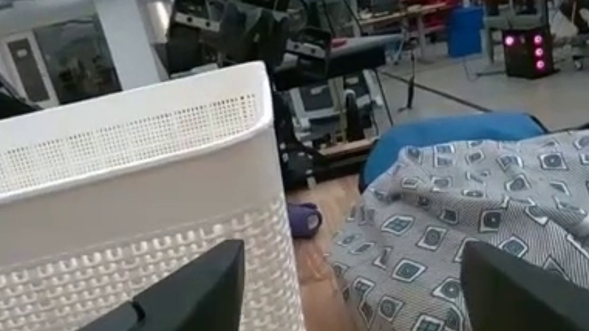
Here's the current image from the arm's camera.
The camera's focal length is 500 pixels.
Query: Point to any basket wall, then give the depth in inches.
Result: (44, 203), 6 in
